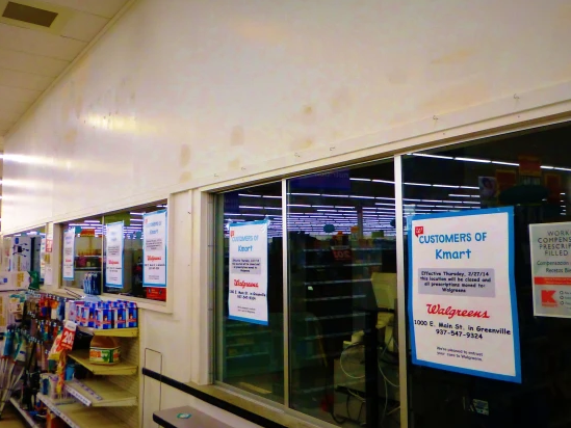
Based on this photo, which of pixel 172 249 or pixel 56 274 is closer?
pixel 172 249

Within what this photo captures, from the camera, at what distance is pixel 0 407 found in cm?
634

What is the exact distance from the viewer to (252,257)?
3.33m

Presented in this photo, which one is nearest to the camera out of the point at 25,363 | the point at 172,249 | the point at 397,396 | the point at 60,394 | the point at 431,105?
the point at 431,105

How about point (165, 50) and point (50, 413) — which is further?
point (50, 413)

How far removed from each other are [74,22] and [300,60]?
336 cm

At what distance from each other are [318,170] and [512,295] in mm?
1167

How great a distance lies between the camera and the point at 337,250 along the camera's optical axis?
340 centimetres

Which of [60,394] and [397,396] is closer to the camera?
[397,396]

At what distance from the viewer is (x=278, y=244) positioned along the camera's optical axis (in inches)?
125

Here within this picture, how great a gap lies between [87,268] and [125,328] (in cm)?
190

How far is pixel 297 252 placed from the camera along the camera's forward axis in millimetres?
3179

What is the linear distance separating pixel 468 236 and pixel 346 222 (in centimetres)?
141

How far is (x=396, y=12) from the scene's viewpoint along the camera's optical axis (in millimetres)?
2367

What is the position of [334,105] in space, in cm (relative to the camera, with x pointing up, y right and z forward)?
(53, 24, 267)

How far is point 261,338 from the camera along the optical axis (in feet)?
11.5

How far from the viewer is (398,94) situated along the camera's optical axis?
235 cm

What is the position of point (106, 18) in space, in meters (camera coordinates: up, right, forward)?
(1.90, -1.73, 5.21)

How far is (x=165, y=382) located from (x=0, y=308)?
413 centimetres

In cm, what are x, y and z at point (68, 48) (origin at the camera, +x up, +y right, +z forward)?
(182, -238, 588)

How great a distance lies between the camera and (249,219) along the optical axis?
3431 mm

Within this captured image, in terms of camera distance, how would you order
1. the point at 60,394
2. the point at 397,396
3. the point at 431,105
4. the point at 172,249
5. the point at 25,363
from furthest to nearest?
the point at 25,363
the point at 60,394
the point at 172,249
the point at 397,396
the point at 431,105

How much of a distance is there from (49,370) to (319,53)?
446 cm
